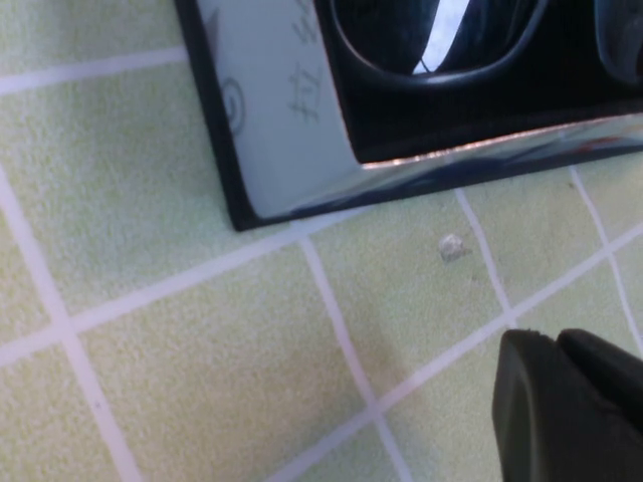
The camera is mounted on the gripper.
What's the z-distance of the surface at column 224, row 44 from the camera? Report lengths in m. Number only.
0.114
What's the distance from my viewpoint to the surface at column 86, row 151? Report lengths in m. Number only.
0.111
Q: distance between the surface at column 495, row 341 and the surface at column 274, row 379? Report lengths in m. Number only.
0.064
Has the surface at column 274, row 379 got more than 0.3m of space between it and the camera?
No
Which of the surface at column 298, row 100 and the surface at column 495, row 341 is the camera farther from?
surface at column 495, row 341
